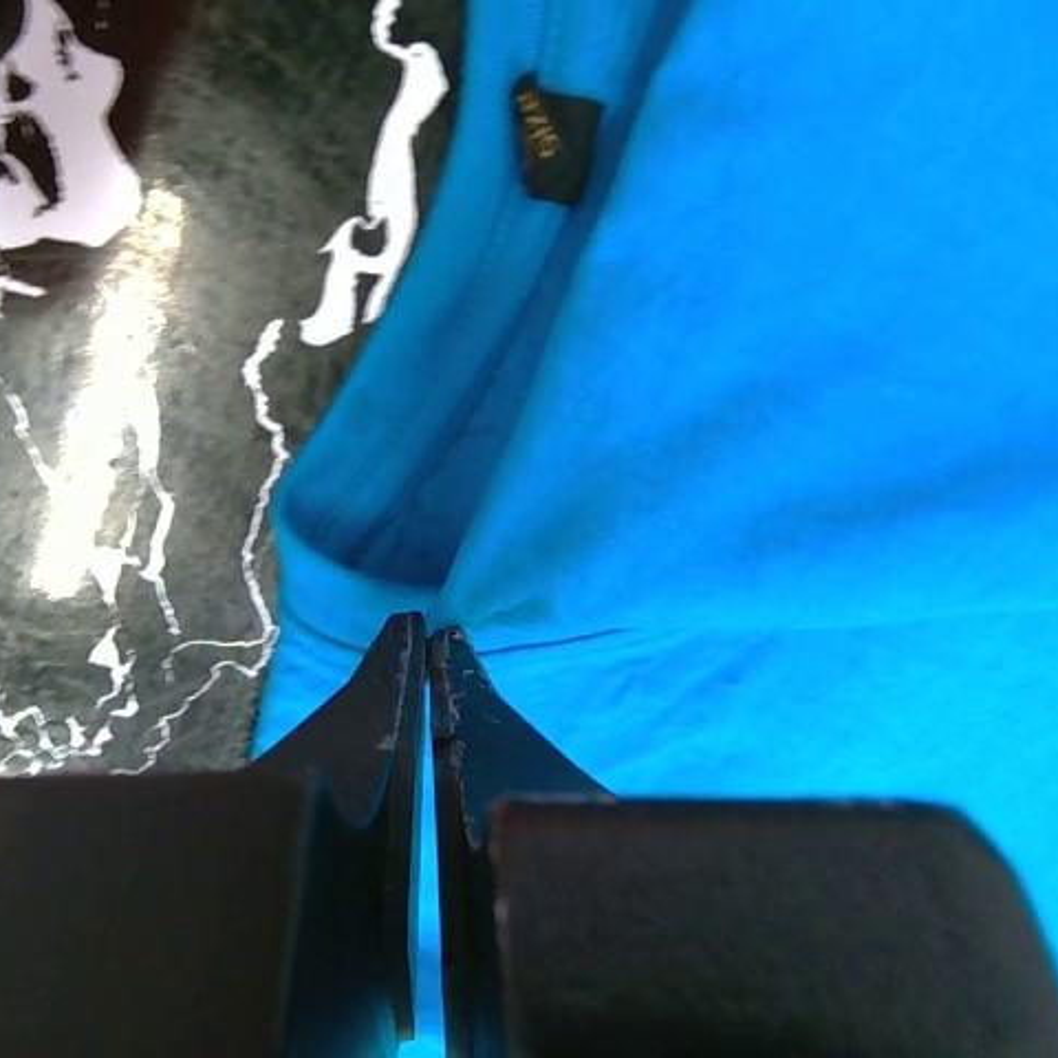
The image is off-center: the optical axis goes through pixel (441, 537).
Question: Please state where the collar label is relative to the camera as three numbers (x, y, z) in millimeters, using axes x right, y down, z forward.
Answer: (17, -67, 142)

